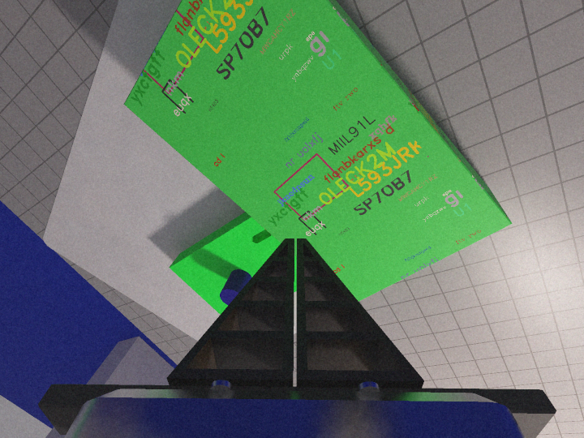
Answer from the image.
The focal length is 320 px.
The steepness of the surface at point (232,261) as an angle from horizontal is 0 deg.
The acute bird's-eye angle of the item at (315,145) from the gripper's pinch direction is 43 deg.
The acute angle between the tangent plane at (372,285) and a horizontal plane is 0 deg.
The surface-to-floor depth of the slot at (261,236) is 1 cm.
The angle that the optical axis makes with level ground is 55 deg.
